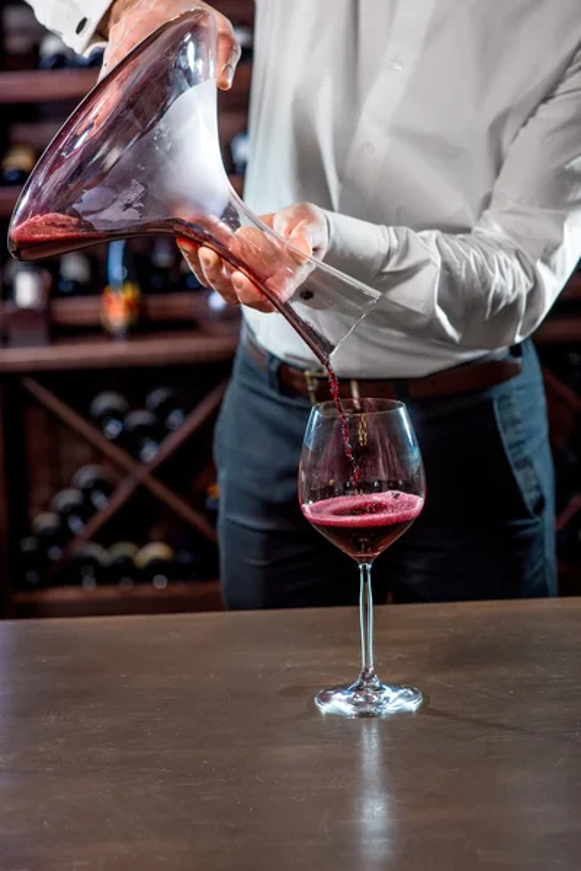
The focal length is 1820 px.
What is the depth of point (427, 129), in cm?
189.4
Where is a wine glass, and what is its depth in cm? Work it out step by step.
Location: (363, 518)
Endpoints: (358, 399), (369, 716)
Apparent span = √((369 - 358)² + (716 - 399)²) = 317 px
Actual span ≈ 24.9 cm
Distance = focal length · actual span / apparent span = 1820 · 24.9 / 317 = 143.0 cm
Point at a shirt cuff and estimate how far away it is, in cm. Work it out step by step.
Location: (356, 247)
Endpoints: (326, 211), (378, 273)
Apparent span = √((378 - 326)² + (273 - 211)²) = 81 px
Actual span ≈ 7.6 cm
Distance = focal length · actual span / apparent span = 1820 · 7.6 / 81 = 170.8 cm
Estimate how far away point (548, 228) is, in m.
1.84
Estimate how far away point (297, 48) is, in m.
1.91
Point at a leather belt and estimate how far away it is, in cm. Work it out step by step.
Location: (389, 388)
Endpoints: (244, 350), (514, 376)
Apparent span = √((514 - 244)² + (376 - 350)²) = 271 px
Actual span ≈ 29.0 cm
Distance = focal length · actual span / apparent span = 1820 · 29.0 / 271 = 194.8 cm
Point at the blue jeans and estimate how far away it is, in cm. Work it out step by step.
Location: (448, 532)
Endpoints: (221, 505), (552, 494)
Apparent span = √((552 - 221)² + (505 - 494)²) = 331 px
Actual span ≈ 35.6 cm
Distance = focal length · actual span / apparent span = 1820 · 35.6 / 331 = 195.7 cm
